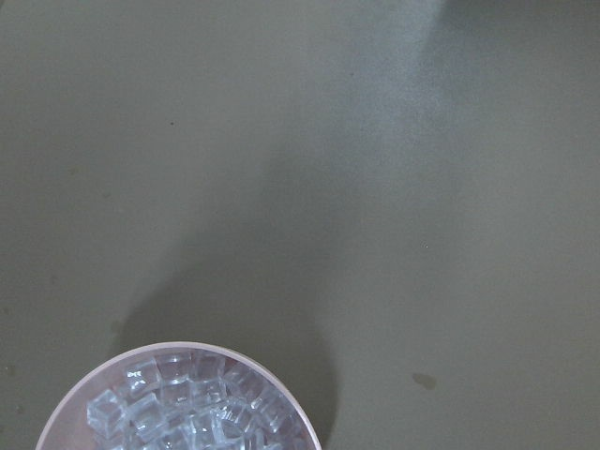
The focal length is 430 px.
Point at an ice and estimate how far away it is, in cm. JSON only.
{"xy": [105, 410], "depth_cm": 32.2}
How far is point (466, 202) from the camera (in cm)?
39.5
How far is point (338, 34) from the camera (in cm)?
41.6
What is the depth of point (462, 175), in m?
0.398
